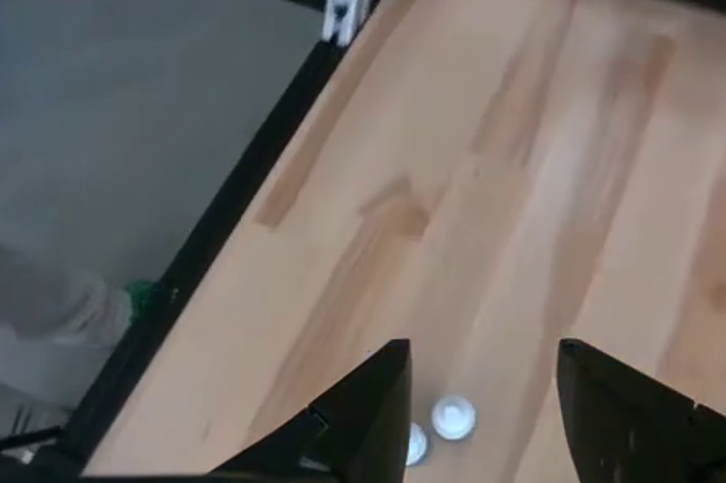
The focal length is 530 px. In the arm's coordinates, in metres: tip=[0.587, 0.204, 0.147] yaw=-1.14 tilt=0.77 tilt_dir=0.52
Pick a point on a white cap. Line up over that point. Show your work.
White cap: pixel (453, 409)
Spot straight below the gripper: (495, 444)
Offset right in the picture ~ -0.016 m
Offset up in the picture ~ 0.008 m
Picture right, in the arm's axes = (cos(yaw), sin(yaw)) = (cos(-1.14), sin(-1.14)) = (0.418, -0.909)
Picture up, in the arm's axes = (-sin(yaw), cos(yaw)) = (0.909, 0.418)
Move = offset right * picture right + offset up * picture up = -0.016 * (0.418, -0.909) + 0.008 * (0.909, 0.418) = (0.001, 0.018) m
New position = tip + move = (0.587, 0.204) + (0.001, 0.018) = (0.588, 0.222) m
Distance to move = sqrt(0.001**2 + 0.018**2) = 0.018 m
Lined up already (within 0.02 m)? 0.018 < 0.02, so yes
